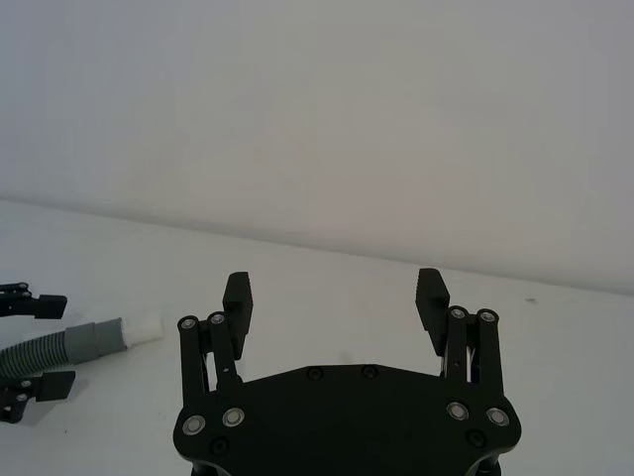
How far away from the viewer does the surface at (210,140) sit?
15.6in
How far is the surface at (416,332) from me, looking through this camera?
11.9in
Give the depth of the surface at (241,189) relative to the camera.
16.3in
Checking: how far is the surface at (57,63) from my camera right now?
15.8in
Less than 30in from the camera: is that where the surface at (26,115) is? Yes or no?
Yes
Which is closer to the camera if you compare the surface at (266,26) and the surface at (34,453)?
The surface at (34,453)
